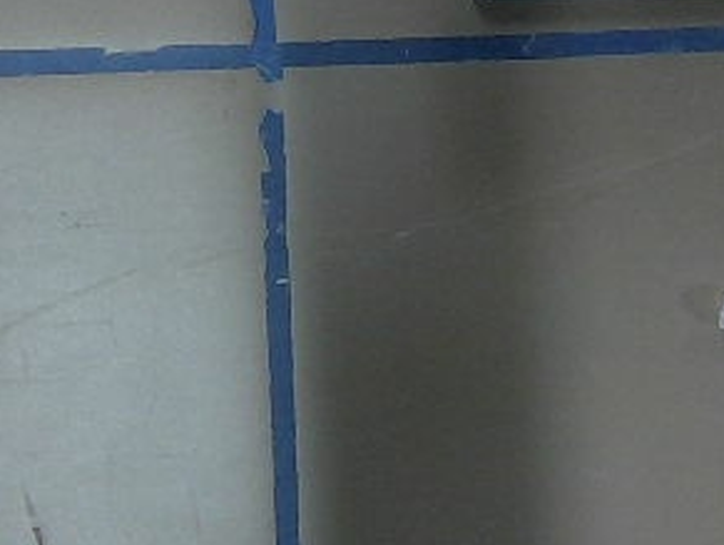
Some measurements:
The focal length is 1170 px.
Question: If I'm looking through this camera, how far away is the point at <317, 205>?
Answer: 47.2 centimeters.

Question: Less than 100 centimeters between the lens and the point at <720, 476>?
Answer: Yes.

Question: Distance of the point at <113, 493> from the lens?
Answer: 49.7 centimeters.

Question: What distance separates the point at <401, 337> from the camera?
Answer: 48.8 centimeters.

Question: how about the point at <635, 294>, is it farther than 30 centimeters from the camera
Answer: Yes.

